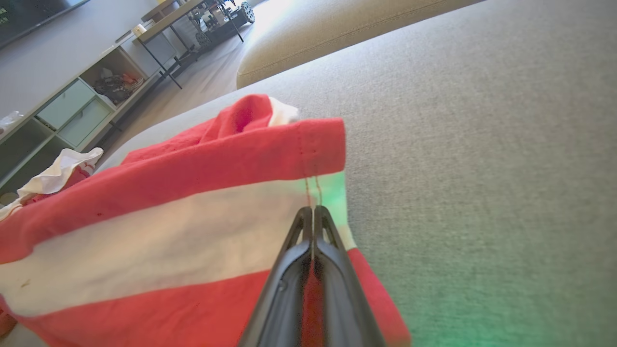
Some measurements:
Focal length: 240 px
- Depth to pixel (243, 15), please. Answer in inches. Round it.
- about 95 in
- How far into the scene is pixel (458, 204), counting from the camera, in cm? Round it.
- about 12 cm
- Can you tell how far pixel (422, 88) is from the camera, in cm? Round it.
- about 18 cm
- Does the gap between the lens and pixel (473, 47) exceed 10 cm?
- yes
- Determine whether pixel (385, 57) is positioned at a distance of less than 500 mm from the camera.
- yes
